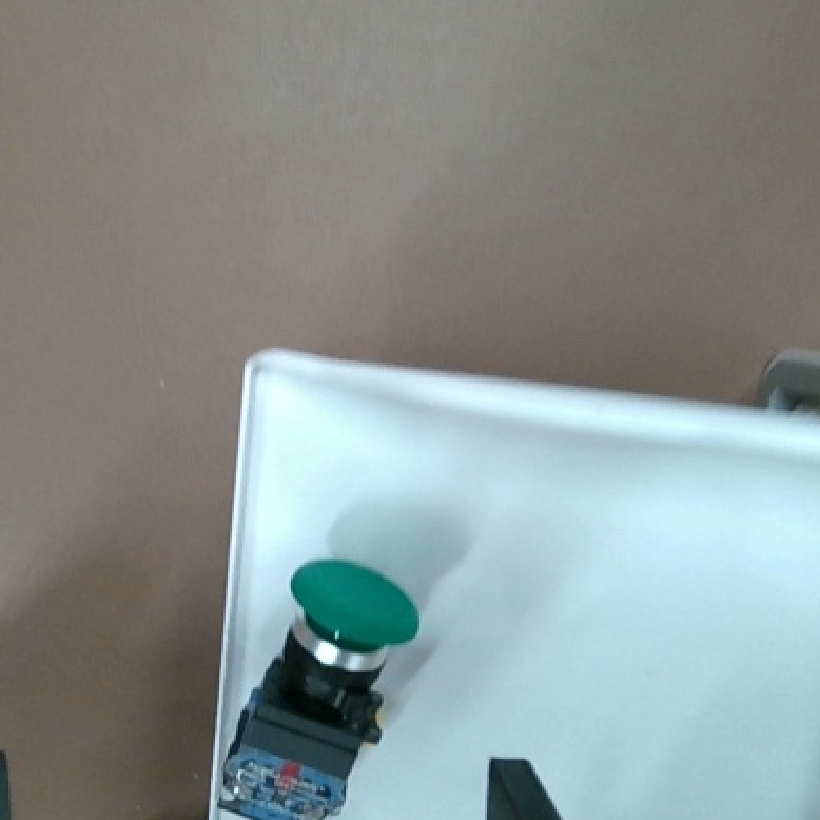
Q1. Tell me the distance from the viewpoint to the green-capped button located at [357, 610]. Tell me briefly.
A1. Maybe 9.2 in.

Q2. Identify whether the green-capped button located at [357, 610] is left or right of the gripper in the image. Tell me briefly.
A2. Right!

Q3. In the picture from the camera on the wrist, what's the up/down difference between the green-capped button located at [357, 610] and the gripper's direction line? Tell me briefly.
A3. A correction of 0.6 in up.

